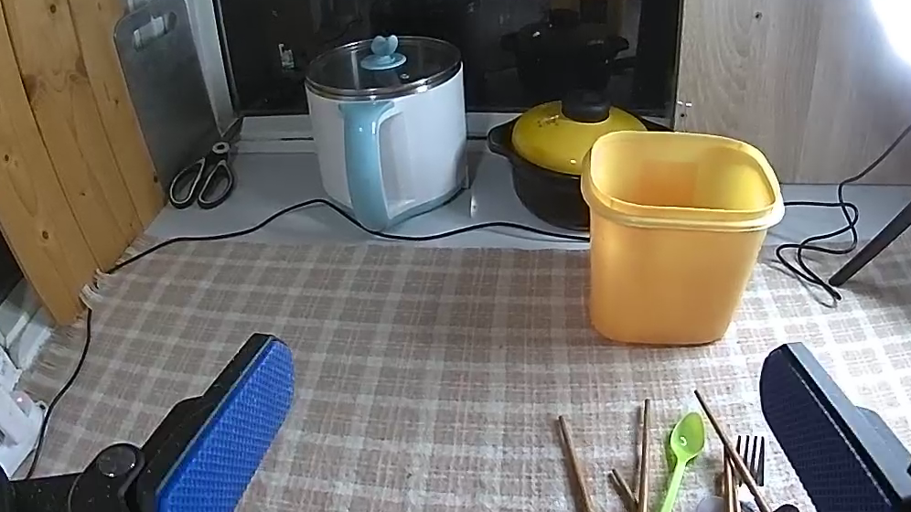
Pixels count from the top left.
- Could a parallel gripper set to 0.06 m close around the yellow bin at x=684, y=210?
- no
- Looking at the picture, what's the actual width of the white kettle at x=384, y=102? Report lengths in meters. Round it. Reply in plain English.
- About 0.16 m across.
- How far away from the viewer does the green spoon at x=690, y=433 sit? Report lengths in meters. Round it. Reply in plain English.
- Estimated at 0.36 m.
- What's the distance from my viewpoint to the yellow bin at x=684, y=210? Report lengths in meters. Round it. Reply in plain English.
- Roughly 0.36 m.
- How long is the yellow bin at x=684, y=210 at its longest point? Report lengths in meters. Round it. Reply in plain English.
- I'd guess 0.17 m.
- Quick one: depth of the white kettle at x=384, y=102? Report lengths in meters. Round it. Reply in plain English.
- It's about 0.51 m away.
